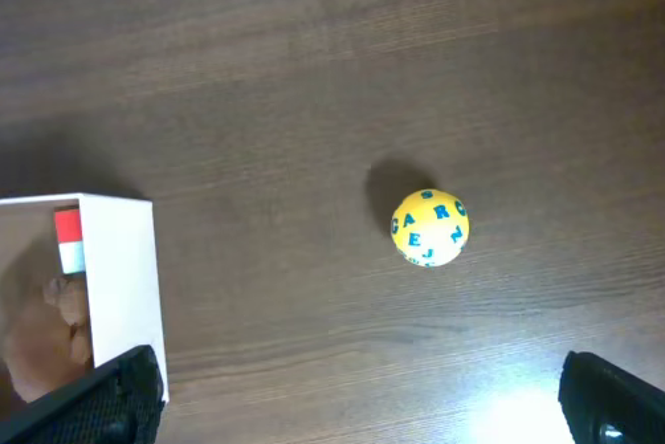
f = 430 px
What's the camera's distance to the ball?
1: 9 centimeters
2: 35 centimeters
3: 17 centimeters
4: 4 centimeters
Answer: 2
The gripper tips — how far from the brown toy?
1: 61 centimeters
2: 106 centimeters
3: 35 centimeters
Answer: 3
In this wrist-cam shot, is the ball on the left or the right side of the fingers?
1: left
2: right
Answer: 2
